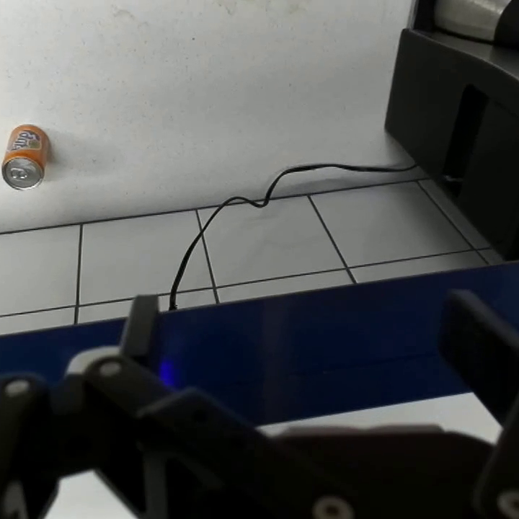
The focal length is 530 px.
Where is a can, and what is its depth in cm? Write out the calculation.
Pixel: (28, 141)
Endpoints: (5, 153), (45, 161)
Span in the image = √((45 - 5)² + (161 - 153)²) = 41 px
Physical span ≈ 5.3 cm
Depth = focal length · physical span / span in the image = 530 · 5.3 / 41 = 68.5 cm
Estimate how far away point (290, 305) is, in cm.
26.8
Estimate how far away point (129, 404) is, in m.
0.102
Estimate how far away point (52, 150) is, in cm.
82.1
